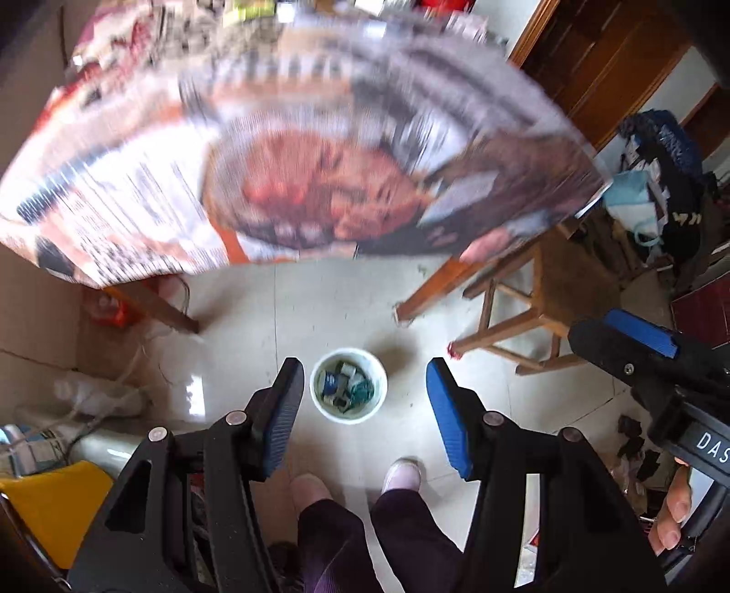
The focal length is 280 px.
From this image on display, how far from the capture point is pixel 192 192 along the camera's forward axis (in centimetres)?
18.2

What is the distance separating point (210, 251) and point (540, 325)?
59.9 centimetres

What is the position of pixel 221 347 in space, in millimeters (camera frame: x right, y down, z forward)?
(-438, 162, 761)

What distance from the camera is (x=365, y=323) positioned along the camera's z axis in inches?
34.40

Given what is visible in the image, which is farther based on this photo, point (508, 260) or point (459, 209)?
point (508, 260)

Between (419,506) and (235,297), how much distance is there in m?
0.799

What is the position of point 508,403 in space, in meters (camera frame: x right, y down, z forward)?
(0.516, 0.398, 0.866)

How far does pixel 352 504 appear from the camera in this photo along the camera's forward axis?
672mm

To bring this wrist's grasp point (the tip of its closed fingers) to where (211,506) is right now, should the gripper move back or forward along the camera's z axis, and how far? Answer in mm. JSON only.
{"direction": "back", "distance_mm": 88}

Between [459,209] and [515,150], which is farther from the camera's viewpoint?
[459,209]

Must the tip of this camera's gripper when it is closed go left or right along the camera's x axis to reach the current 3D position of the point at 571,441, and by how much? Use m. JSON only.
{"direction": "right", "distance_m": 0.063}

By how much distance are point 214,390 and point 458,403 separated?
0.829 metres

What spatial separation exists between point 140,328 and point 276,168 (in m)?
0.886

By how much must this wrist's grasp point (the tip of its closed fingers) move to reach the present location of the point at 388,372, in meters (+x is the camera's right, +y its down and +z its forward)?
(0.069, 0.205, 0.703)

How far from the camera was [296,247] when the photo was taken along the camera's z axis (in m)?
0.295

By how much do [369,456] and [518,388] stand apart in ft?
1.964

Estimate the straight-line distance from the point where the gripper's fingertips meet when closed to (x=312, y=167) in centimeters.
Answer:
14.4

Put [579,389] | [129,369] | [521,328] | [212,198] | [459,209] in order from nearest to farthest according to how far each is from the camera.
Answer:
[212,198] < [459,209] < [521,328] < [129,369] < [579,389]

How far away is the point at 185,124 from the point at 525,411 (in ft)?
3.854

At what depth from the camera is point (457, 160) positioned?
19.4cm

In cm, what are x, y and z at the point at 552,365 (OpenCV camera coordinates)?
(58.6, 22.5, 71.8)

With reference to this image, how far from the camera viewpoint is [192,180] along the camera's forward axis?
170mm

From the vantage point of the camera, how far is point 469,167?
20.1cm

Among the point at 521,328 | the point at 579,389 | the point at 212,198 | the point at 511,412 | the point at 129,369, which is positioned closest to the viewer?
the point at 212,198

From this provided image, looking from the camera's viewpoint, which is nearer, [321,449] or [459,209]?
[459,209]

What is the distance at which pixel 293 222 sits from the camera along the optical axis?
251 mm

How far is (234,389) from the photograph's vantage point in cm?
72.9
